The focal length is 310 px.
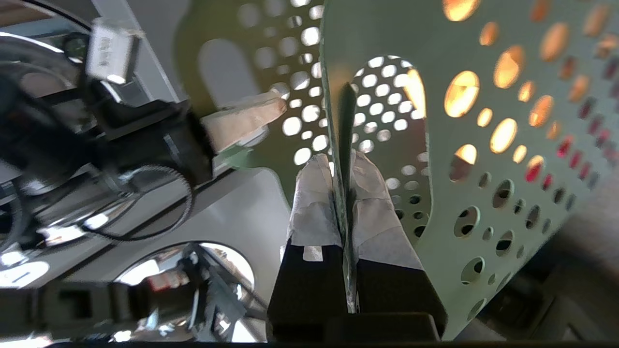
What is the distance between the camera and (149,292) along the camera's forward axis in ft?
1.77

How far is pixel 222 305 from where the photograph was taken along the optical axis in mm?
556

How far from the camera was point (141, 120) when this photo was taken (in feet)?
0.89

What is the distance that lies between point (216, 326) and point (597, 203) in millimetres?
623

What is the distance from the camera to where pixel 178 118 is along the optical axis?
273 mm

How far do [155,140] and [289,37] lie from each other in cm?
15.0

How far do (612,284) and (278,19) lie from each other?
55.1cm

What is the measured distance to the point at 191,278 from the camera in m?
0.59

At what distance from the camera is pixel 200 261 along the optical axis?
61.6 centimetres

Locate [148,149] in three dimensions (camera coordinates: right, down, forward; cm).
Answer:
(-14.4, -2.2, 27.5)

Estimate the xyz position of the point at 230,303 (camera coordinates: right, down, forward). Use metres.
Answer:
(-0.141, 0.230, 0.548)

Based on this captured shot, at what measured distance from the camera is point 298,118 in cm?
29.5

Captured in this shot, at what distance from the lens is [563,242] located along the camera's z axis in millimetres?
472

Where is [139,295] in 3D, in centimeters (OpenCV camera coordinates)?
(-29.4, 21.0, 53.1)

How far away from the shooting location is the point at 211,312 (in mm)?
573

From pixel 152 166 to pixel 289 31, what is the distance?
170mm
